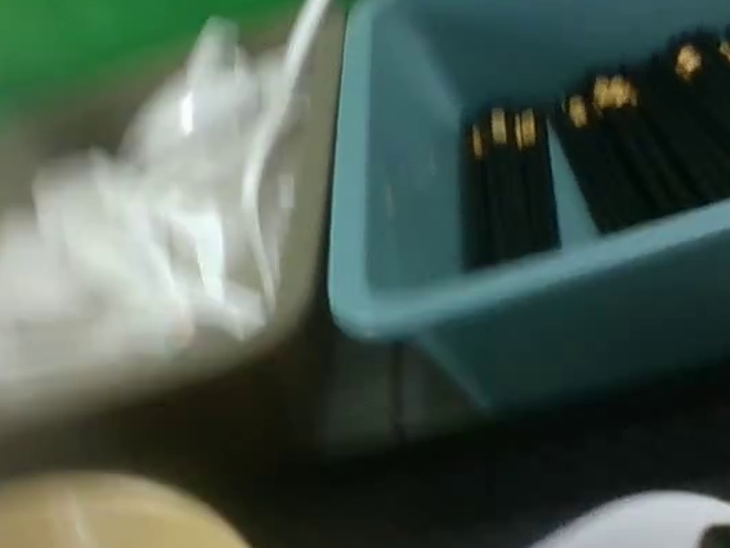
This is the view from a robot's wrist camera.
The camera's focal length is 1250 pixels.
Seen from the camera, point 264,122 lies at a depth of 57.4 cm.
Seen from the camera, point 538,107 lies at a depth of 64.8 cm.
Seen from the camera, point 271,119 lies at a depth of 57.1 cm.
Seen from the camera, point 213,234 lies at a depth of 54.5 cm.
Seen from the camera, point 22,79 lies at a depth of 71.7 cm.
